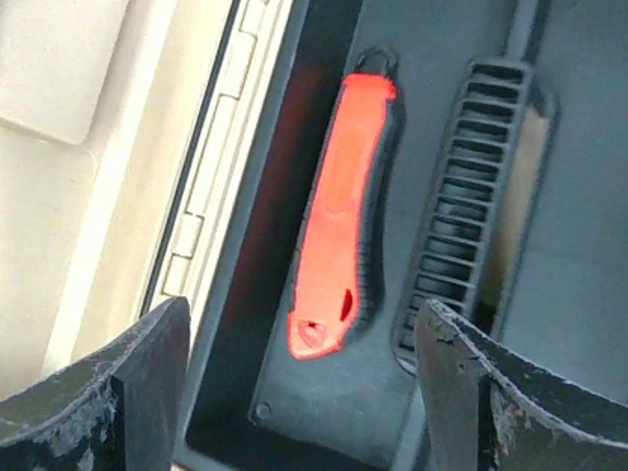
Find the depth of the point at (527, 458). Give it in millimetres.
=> About 76 mm.
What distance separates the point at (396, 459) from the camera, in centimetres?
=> About 25.4 cm.
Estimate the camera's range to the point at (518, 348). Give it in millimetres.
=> About 263 mm.
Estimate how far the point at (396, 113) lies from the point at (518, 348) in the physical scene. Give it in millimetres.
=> About 125 mm.
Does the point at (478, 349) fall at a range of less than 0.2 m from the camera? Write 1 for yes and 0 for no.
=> 1
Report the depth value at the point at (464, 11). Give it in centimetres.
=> About 29.4 cm.
